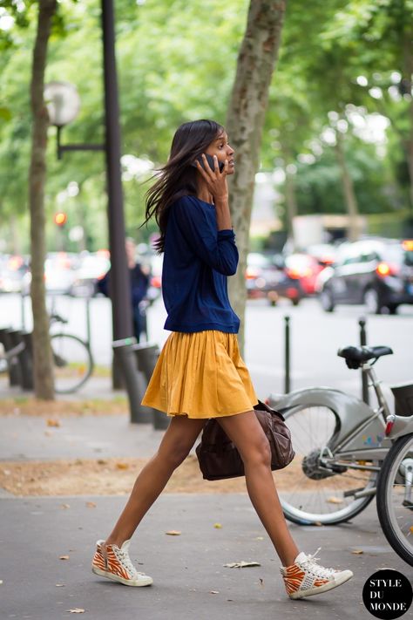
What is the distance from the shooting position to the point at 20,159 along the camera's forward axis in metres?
37.9

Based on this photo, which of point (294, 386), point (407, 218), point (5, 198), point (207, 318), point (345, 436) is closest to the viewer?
point (207, 318)

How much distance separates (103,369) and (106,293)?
189cm

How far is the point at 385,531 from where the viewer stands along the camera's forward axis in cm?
530

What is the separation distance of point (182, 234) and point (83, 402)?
307 inches

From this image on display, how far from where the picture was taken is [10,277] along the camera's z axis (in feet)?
194

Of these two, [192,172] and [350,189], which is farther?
[350,189]

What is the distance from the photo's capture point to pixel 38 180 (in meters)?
12.6

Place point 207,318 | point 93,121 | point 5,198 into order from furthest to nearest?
point 5,198 → point 93,121 → point 207,318

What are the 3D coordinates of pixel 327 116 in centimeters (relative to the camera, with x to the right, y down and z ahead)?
(380, -610, 3834)

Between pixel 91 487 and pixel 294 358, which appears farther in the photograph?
pixel 294 358

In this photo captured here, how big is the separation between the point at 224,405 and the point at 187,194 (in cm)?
86

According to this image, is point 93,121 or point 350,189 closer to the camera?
point 93,121

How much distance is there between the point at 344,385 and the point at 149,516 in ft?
25.2

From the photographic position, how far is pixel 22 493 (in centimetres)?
748

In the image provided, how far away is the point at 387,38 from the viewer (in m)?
26.9

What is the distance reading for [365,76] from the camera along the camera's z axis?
31.1 m

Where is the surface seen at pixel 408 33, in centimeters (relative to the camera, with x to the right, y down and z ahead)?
(444, -608, 2678)

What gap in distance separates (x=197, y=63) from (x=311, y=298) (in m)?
11.0

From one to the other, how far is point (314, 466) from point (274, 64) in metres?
3.02

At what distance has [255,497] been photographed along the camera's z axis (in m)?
4.84

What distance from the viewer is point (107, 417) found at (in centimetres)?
1147

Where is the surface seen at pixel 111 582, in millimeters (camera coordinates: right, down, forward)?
(-409, 1166, 5215)
